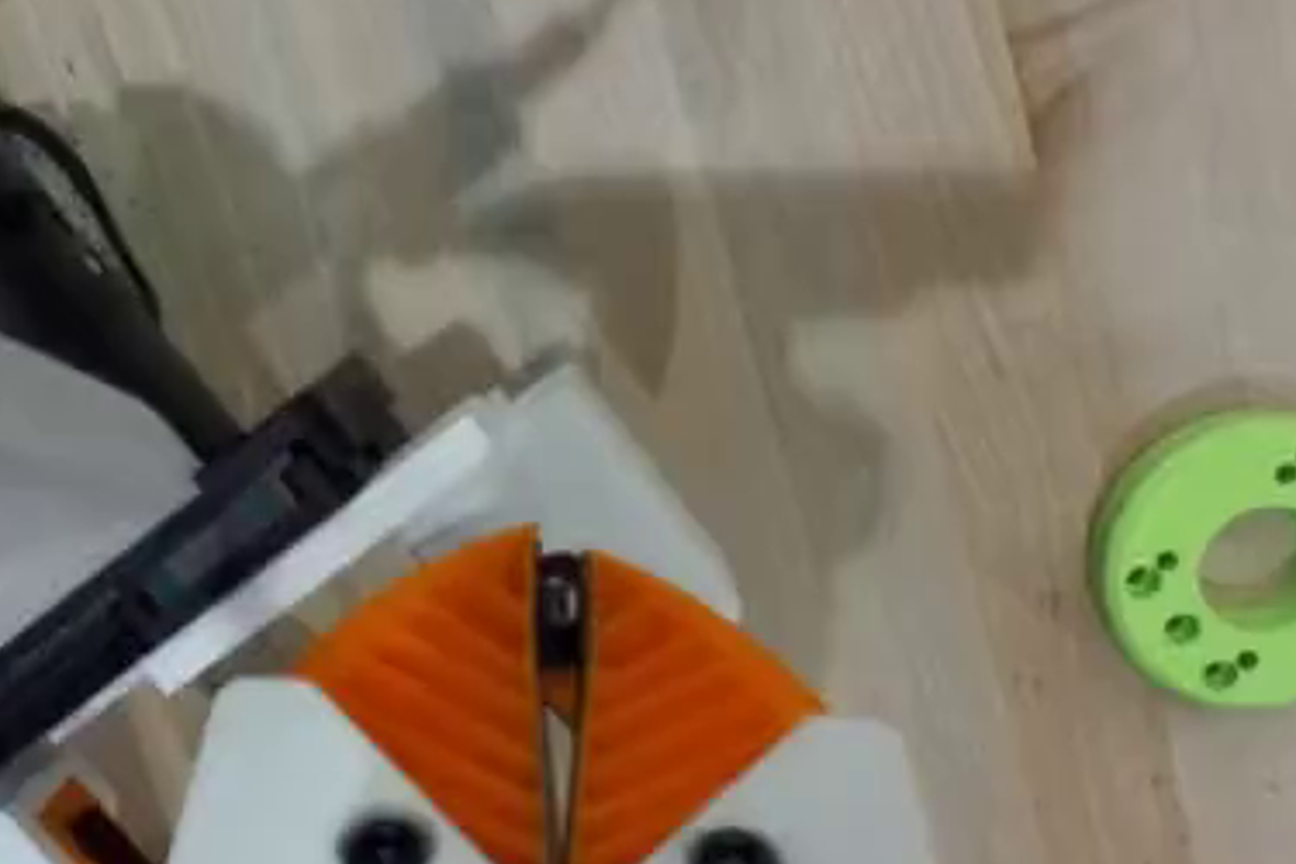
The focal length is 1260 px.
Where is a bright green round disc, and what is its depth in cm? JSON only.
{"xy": [1242, 641], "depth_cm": 37.2}
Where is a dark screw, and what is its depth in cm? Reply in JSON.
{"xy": [734, 858], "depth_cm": 13.6}
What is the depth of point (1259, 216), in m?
0.366
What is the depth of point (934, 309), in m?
0.378
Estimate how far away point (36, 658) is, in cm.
21.1
